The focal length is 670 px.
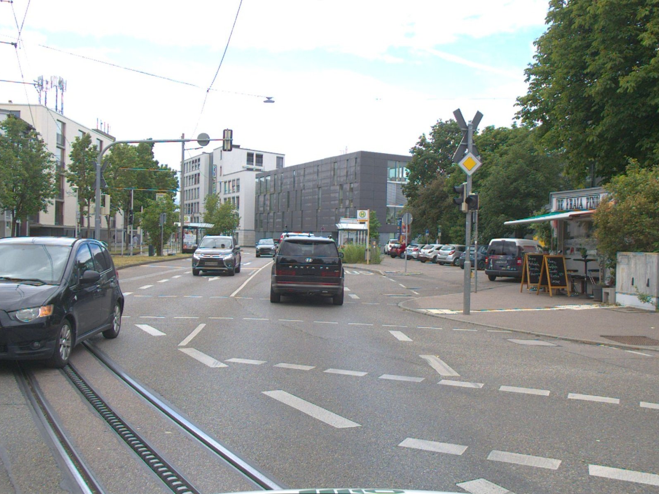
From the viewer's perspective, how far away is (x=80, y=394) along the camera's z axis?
21.9ft

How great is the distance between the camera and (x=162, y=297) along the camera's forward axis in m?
18.2

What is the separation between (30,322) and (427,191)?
54.6 meters

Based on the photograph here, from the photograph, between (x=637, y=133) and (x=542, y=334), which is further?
(x=637, y=133)

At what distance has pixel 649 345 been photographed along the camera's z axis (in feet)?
39.8

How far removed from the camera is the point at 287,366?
8.45 m

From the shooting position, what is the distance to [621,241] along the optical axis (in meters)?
18.1

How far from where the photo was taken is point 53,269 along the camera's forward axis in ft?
30.4

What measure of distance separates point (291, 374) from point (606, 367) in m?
4.46

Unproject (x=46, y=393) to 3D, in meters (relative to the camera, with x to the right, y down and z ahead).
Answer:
(-2.82, 1.40, 6.59)

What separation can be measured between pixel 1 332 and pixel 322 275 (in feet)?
29.4

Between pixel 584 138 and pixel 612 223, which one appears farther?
pixel 584 138

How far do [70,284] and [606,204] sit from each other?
14387 mm

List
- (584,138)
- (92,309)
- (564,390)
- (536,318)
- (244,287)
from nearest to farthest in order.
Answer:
(564,390), (92,309), (536,318), (244,287), (584,138)

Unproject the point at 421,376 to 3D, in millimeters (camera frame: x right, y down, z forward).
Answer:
(1114, 1491, 8087)

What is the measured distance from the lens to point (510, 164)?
4514 cm

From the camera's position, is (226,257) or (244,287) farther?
(226,257)

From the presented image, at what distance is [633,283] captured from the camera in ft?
57.4

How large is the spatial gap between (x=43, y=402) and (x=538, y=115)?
1048 inches

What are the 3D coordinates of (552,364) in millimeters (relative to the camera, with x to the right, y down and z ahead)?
(3004, 1515, 9050)

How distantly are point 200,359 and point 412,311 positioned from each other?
28.1 feet

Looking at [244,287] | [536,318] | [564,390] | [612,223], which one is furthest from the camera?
[244,287]

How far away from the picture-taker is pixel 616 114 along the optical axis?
905 inches
